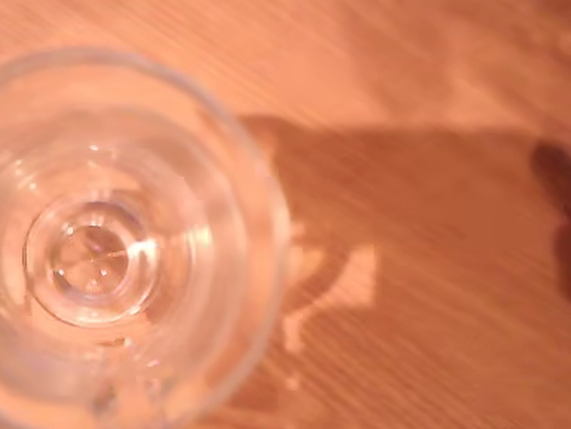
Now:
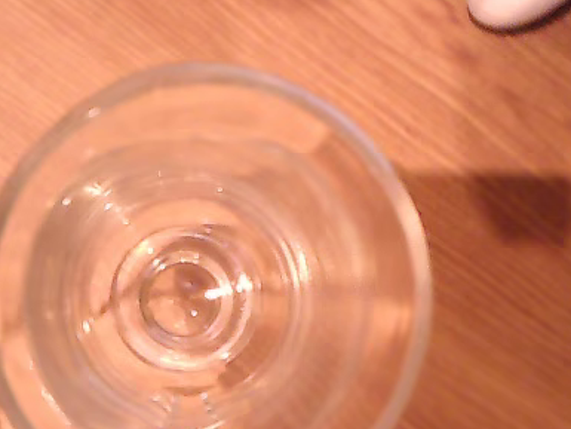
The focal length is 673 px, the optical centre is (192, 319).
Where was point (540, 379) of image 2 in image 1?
[430, 247]
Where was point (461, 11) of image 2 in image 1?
out of view
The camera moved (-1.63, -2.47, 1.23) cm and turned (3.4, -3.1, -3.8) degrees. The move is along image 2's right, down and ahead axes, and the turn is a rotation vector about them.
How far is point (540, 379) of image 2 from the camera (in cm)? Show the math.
Match in image 1: (430, 247)
Lens distortion: small
Corrected for the turn = (430, 247) rotated by (-3.4, 3.1, 3.8) degrees = (474, 303)
Shift in y = 303 - 379 = -76 px
Pixels from centre = 303 - 319 = -16 px
Depth = (focal length × move down - pixels from centre × move ahead) / shift = (673 × (-2.47) - (-16) × 1.23) / (-76) = (-1662.31 - (-19.68)) / (-76) = -1642.63 / (-76) = 21.6 cm
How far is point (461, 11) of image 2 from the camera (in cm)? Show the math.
Match in image 1: out of view, so can't triangulate
Depth by eye ≈ 21.6 cm
